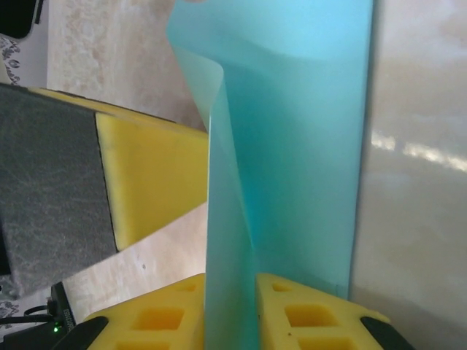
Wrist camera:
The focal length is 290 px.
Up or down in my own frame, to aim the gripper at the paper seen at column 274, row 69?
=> up
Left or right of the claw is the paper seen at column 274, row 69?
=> right
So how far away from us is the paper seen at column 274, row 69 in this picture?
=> approx. 0.096 metres
